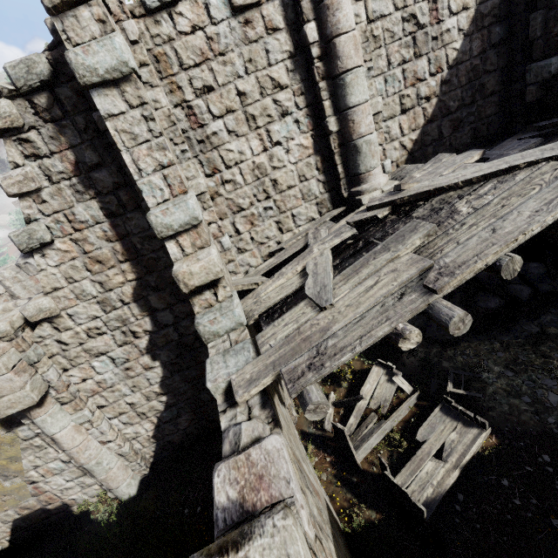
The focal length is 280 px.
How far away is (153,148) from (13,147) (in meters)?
2.81

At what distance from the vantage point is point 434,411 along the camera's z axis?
6.16 meters

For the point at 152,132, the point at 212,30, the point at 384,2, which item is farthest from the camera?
the point at 384,2

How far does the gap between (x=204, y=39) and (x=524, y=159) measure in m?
5.95

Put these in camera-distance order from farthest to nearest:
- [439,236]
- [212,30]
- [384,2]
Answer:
[384,2] → [212,30] → [439,236]

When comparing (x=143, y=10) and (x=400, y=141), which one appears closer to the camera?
(x=143, y=10)

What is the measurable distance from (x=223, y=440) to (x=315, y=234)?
447 centimetres

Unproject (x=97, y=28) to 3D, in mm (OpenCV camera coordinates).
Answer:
(-2665, -3674, 4090)

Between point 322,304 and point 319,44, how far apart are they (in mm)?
5229

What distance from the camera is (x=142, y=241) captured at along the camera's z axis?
6250 millimetres

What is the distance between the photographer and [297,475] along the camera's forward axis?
3.29 m

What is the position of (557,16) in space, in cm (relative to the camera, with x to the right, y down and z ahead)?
(562, -530, 562)

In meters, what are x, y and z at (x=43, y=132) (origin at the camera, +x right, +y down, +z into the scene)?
(-4.36, -2.72, 5.16)

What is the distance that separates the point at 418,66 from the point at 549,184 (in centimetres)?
447

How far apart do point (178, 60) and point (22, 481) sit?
11.3 meters

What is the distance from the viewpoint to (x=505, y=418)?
19.2ft

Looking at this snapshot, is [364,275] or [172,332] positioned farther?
[172,332]

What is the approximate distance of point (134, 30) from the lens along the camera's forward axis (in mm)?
4754

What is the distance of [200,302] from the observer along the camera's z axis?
198 inches

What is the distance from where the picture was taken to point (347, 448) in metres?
6.22

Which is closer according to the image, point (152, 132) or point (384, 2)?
point (152, 132)

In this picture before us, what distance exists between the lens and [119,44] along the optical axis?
411 cm

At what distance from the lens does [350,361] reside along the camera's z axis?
8414 millimetres
